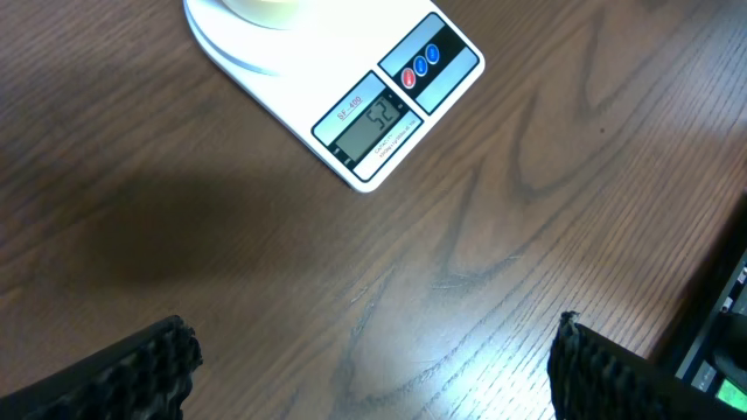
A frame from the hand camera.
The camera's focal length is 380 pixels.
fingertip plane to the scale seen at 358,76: 22 cm
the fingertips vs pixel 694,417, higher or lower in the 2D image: higher
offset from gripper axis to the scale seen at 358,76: 1 cm left, then 4 cm up
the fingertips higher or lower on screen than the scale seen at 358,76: lower
